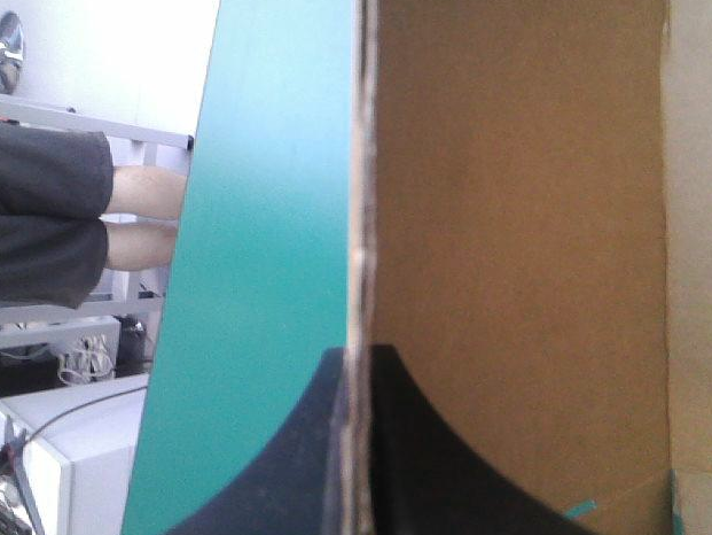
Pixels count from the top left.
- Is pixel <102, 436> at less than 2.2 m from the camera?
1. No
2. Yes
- 2
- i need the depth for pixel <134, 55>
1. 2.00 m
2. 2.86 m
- 1
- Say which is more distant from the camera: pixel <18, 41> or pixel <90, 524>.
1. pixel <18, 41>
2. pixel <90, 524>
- 1
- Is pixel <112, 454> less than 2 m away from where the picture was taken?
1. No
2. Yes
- 2
